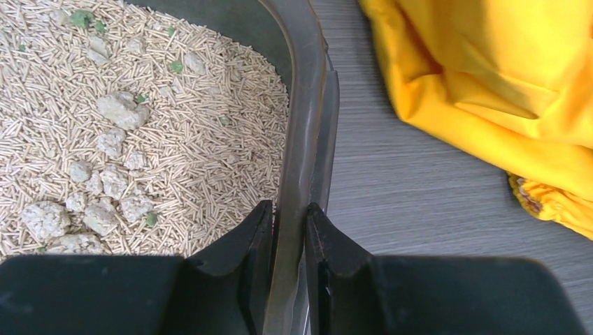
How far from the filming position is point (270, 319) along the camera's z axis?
0.398 ft

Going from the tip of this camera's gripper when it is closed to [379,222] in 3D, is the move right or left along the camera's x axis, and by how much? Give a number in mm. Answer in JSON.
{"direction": "right", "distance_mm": 71}

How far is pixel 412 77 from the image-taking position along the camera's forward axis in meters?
0.223

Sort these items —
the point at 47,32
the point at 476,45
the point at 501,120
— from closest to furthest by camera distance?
the point at 476,45 → the point at 47,32 → the point at 501,120

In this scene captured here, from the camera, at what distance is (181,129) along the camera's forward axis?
0.192 meters

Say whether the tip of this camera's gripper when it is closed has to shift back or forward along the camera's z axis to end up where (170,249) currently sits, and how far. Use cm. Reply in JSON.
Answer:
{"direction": "forward", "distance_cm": 3.9}

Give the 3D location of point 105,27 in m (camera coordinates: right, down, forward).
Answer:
(-0.117, -0.090, 0.186)

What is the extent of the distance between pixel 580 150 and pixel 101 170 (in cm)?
34.6

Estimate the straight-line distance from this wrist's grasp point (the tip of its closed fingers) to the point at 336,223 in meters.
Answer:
0.091

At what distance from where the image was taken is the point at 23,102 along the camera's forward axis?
0.585 feet

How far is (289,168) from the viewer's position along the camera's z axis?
118mm

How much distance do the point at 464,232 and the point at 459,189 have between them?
0.121 feet

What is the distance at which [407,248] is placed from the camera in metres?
0.235

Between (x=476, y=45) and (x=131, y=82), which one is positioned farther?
(x=131, y=82)

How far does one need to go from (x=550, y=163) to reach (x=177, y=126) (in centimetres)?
27.9

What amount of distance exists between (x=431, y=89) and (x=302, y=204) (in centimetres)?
15.7

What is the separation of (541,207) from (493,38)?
0.520ft

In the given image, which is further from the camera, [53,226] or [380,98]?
[380,98]

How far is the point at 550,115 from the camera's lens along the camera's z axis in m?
0.207

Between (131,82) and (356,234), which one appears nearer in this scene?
(131,82)

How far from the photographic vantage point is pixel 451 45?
0.183m

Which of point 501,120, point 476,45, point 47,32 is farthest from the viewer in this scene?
point 501,120

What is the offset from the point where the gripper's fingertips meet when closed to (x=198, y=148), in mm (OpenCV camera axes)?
(-57, -33, 44)

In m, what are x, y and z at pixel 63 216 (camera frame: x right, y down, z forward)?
(-0.135, 0.026, 0.177)

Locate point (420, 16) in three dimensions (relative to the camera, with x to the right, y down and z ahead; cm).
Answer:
(8.3, -10.1, 19.5)

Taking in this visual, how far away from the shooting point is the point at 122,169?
0.184 meters

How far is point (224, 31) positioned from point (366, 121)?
0.122 metres
